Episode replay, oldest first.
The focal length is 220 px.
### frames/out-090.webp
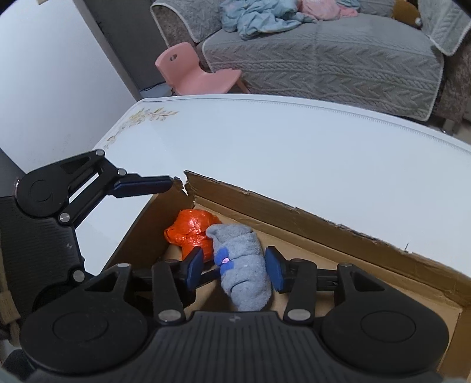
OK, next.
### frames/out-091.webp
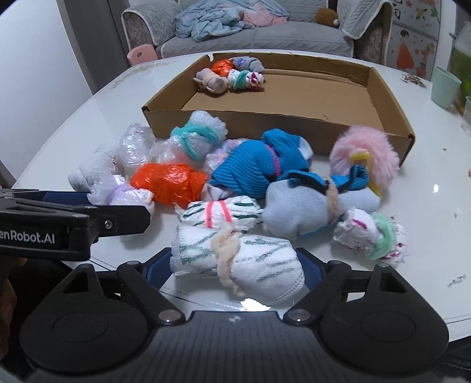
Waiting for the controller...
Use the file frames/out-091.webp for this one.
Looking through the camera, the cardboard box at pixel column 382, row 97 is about 0.235 m away.
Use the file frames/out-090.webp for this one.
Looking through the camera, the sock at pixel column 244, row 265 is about 0.129 m away.
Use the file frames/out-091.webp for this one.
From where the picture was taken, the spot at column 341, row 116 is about 0.259 m away.
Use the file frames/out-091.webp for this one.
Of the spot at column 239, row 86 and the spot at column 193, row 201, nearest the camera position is the spot at column 193, row 201.
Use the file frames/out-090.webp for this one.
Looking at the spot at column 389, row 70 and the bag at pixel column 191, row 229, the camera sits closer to the bag at pixel column 191, row 229.
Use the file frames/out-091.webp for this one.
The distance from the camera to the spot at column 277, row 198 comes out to 0.151 m.
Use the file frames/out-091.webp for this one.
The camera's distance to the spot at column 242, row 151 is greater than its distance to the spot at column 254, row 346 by 0.130 m.
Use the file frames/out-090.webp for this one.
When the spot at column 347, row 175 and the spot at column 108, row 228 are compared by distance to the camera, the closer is the spot at column 347, row 175.
